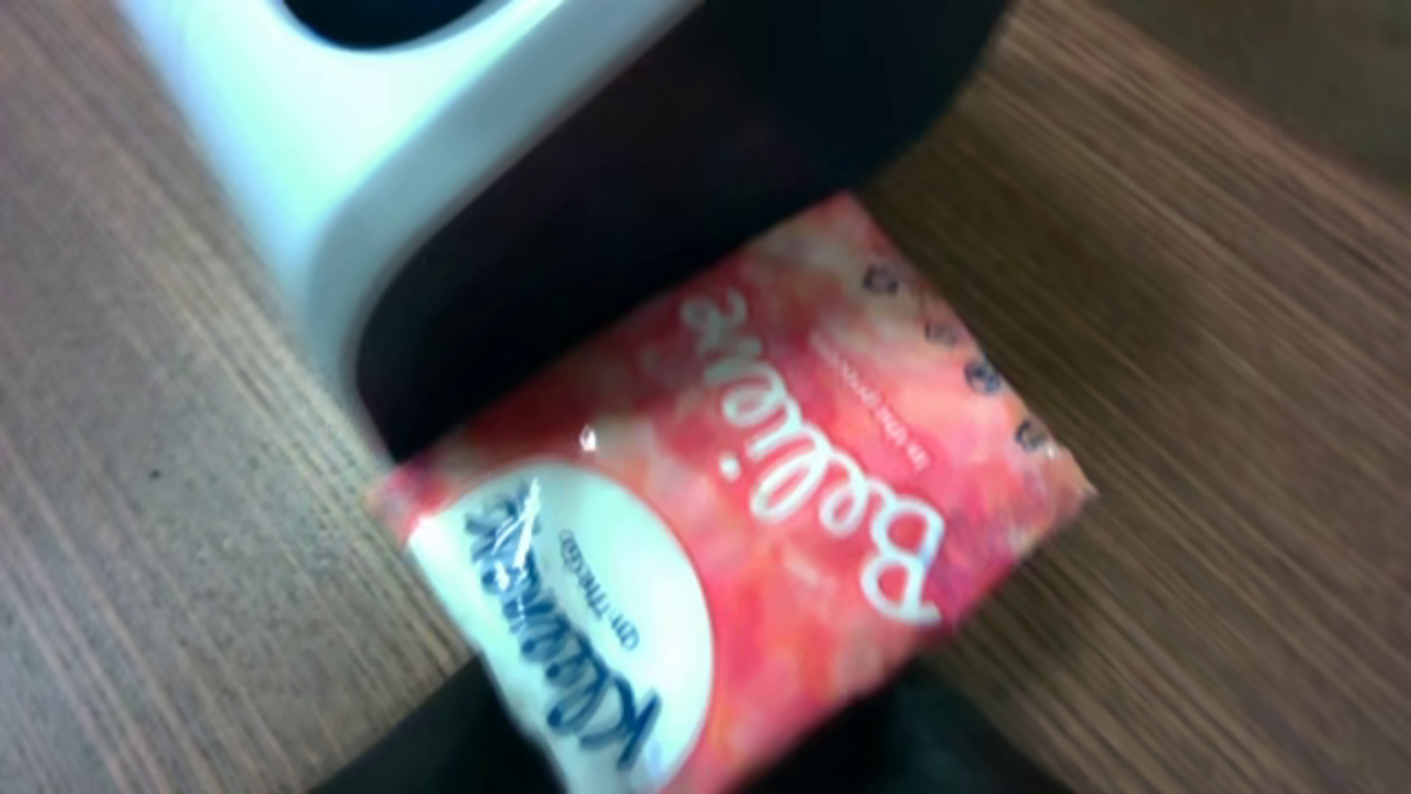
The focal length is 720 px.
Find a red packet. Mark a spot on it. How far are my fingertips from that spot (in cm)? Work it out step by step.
Where the fingertips would meet: at (697, 658), depth ≈ 9.5 cm
Red packet: at (733, 510), depth ≈ 7.2 cm
Forward = object depth - fingertip depth = 7.2 - 9.5 = -2.3 cm
Right of the fingertips ≈ 0.4 cm
Down from the fingertips ≈ -2.3 cm
Straight-line distance = sqrt(forward^2 + right^2 + down^2) = sqrt((-2.3)^2 + 0.4^2 + (-2.3)^2) = 3.3 cm
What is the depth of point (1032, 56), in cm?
14.6
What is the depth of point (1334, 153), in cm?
13.6
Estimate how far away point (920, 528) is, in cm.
7.2
